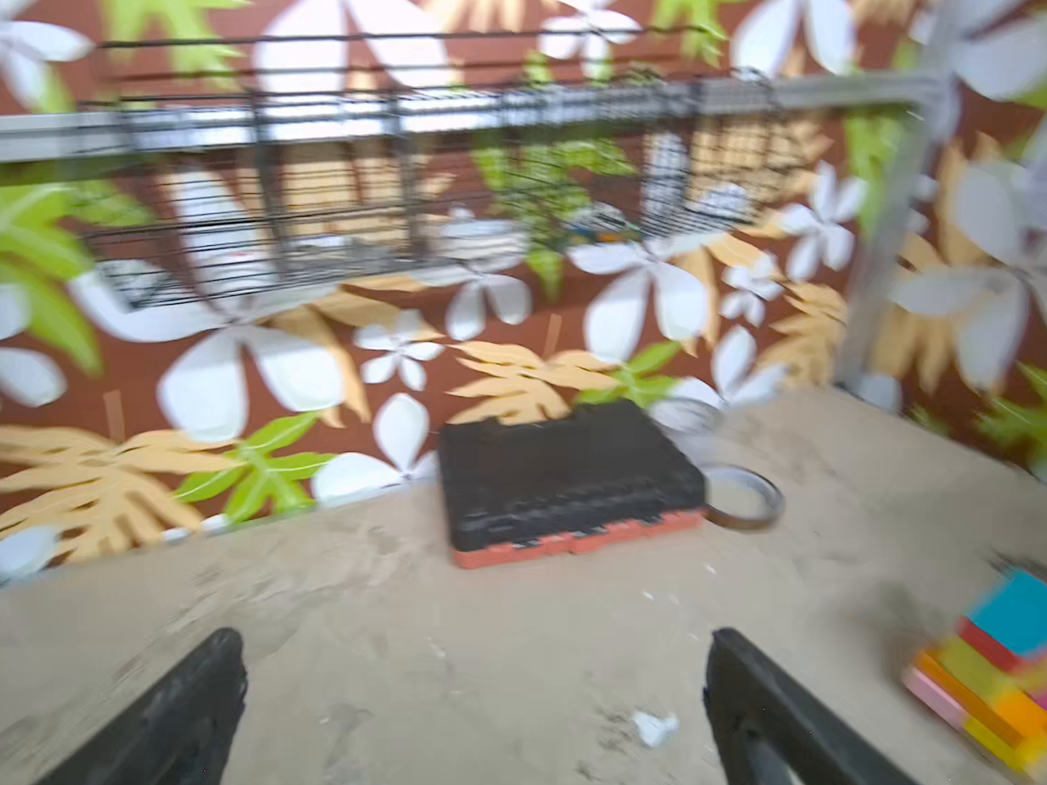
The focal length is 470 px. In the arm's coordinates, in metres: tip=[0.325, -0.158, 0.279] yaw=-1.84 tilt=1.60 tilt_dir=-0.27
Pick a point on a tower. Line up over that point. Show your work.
Tower: at (1012, 689)
Going straight down, the gripper lands: below the picture
Error right in the picture ≈ 0.324 m
Error up in the picture ≈ 0.124 m
Picture right, in the arm's axes = (cos(yaw), sin(yaw)) = (cos(-1.84), sin(-1.84)) = (-0.266, -0.964)
Picture up, in the arm's axes = (-sin(yaw), cos(yaw)) = (0.964, -0.266)
Move = error right × picture right + error up × picture up = 0.324 × (-0.266, -0.964) + 0.124 × (0.964, -0.266) = (0.033, -0.345) m
Target = tip + move = (0.325, -0.158) + (0.033, -0.345) = (0.358, -0.503) m
Length of the move = √(0.033² + (-0.345)²) = 0.347 m
Already lined up (within 0.02 m)? 0.347 ≥ 0.02, so no
